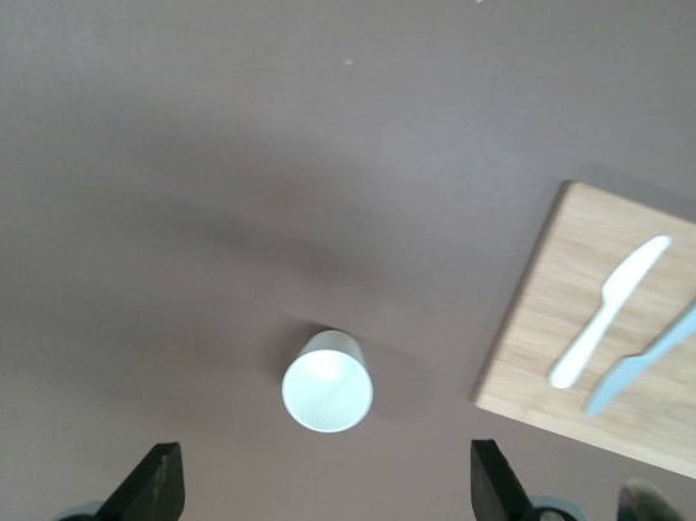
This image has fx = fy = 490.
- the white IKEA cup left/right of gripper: left
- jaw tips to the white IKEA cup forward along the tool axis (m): 0.320
